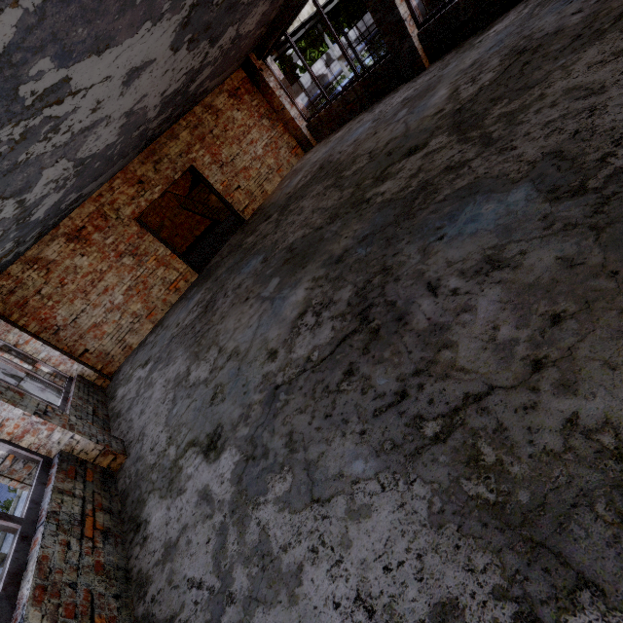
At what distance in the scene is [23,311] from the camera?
7191 millimetres

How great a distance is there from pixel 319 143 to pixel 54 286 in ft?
28.9

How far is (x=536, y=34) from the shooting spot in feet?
13.9

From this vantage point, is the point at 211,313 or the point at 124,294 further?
the point at 124,294

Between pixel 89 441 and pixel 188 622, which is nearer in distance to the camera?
pixel 188 622

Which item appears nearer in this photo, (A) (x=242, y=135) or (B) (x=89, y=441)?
(B) (x=89, y=441)

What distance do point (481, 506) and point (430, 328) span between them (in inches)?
42.0

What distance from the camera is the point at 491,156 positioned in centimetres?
300

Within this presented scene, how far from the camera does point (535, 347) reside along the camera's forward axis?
157cm

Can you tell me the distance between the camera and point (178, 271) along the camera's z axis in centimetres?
908

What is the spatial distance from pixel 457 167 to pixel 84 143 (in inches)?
220

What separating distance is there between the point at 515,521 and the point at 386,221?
2.98 m

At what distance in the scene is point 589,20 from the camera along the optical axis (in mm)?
3484

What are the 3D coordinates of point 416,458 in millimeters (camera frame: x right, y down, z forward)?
(538, 753, 1601)

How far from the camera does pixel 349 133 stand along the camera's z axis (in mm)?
8266

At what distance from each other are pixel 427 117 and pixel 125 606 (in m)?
6.68

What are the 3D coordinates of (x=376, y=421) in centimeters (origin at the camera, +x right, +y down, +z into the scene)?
(39, 67, 190)

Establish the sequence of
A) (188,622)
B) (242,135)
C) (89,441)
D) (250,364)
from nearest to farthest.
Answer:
1. (188,622)
2. (250,364)
3. (89,441)
4. (242,135)

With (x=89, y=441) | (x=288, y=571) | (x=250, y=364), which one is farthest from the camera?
(x=89, y=441)

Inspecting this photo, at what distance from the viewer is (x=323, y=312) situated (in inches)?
124

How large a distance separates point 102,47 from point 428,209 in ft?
12.9

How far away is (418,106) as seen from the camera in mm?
5730

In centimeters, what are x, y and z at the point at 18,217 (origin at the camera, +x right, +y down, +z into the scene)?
(-494, -158, 524)
